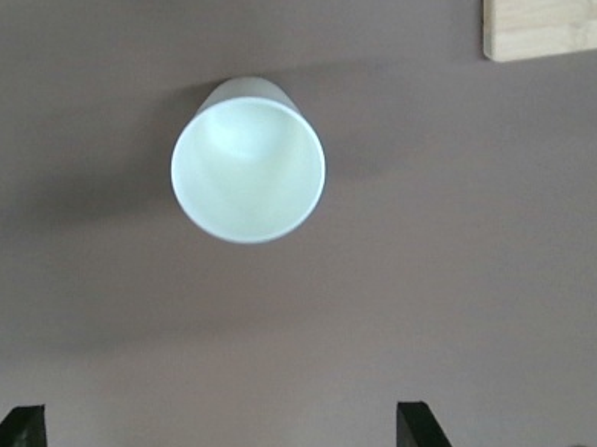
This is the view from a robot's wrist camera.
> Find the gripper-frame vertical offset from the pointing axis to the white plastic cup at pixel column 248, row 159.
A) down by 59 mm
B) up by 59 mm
B)
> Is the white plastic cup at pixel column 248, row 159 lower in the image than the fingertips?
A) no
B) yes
A)
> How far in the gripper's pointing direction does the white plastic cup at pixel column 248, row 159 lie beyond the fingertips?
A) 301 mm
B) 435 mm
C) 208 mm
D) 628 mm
C)
